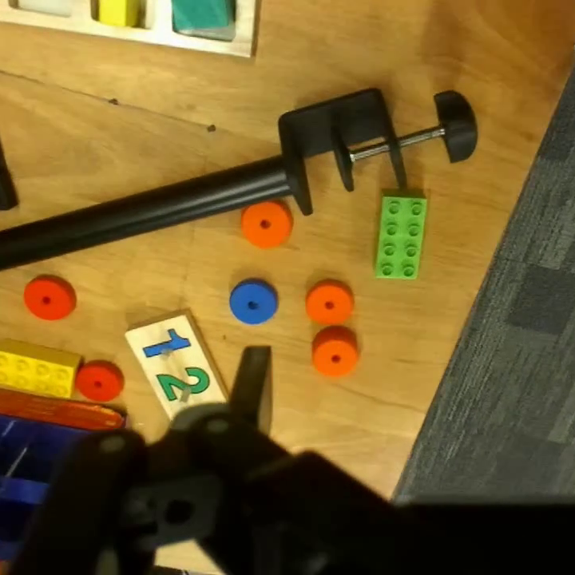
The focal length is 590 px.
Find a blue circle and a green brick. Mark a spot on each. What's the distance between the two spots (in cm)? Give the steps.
Blue circle: at (254, 296), depth ≈ 45.5 cm
Green brick: at (401, 235), depth ≈ 42.1 cm
Gap in the image plane ≈ 11.8 cm
Depth gap = 45.5 - 42.1 = 3.4 cm
Total distance = √(gap in the image plane² + depth gap²) = √(11.8² + 3.4²) = 12.3 cm
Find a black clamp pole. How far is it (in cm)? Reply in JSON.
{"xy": [86, 228], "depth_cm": 39.7}
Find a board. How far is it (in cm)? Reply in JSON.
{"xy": [176, 362], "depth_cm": 48.6}
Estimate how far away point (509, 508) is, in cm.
9.5
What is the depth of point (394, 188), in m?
0.427
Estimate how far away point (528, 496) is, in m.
1.698
